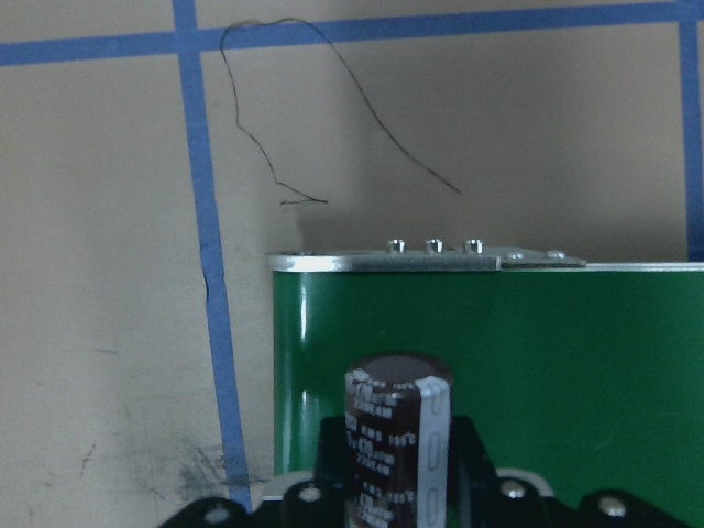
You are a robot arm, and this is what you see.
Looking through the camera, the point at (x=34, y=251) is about 23 centimetres away.
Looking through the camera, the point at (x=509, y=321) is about 18 centimetres away.
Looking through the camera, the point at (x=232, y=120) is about 24 centimetres away.
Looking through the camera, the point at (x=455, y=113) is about 24 centimetres away.
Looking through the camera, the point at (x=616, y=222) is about 26 centimetres away.
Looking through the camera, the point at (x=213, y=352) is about 24 centimetres away.
